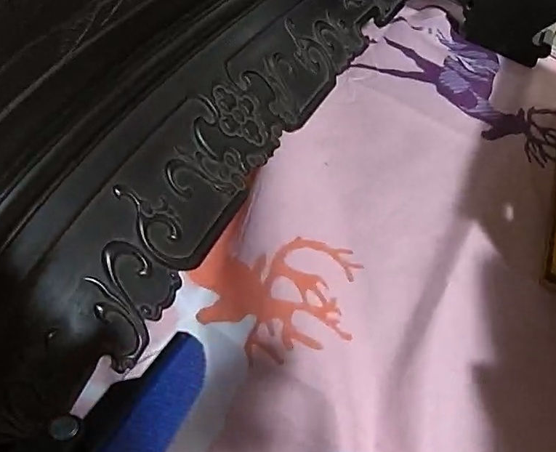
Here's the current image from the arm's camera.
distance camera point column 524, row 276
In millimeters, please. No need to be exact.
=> 276mm
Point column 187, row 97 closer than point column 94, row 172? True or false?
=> false
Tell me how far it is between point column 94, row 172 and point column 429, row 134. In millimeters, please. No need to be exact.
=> 269mm
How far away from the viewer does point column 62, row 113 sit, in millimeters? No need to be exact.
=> 170mm
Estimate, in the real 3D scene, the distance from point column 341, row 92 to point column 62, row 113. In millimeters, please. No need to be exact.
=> 264mm
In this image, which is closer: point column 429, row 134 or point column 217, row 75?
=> point column 217, row 75
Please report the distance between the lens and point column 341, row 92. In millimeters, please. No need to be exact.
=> 377mm
